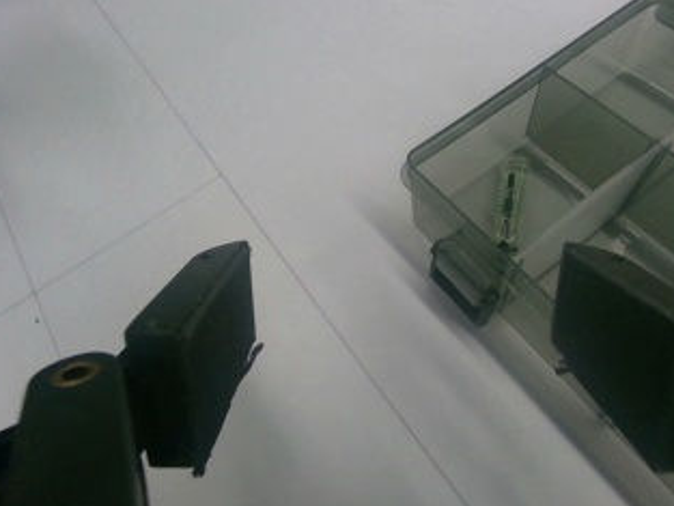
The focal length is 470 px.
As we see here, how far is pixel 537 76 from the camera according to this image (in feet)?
0.537

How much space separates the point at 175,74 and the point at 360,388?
19.2cm

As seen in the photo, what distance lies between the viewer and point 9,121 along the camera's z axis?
254mm

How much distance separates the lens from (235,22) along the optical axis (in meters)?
0.263

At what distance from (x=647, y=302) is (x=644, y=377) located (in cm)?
1.2

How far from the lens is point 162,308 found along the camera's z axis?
7.6cm

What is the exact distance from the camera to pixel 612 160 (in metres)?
0.161

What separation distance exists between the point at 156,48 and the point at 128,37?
0.075 ft

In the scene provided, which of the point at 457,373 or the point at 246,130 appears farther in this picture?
the point at 246,130

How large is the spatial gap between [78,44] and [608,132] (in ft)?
0.923

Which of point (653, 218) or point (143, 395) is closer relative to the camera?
point (143, 395)

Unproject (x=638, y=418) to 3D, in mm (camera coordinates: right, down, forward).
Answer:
(50, 27, 74)

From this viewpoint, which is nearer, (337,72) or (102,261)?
(102,261)

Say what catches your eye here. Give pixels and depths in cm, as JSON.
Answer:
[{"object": "latch", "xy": [466, 274], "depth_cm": 14.4}, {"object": "small tube", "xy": [507, 199], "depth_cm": 18.0}]

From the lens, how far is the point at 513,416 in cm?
15.0

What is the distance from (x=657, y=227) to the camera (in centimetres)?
16.2

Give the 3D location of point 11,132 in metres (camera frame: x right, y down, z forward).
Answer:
(-0.169, -0.063, 0.250)

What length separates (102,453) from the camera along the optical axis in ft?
0.178
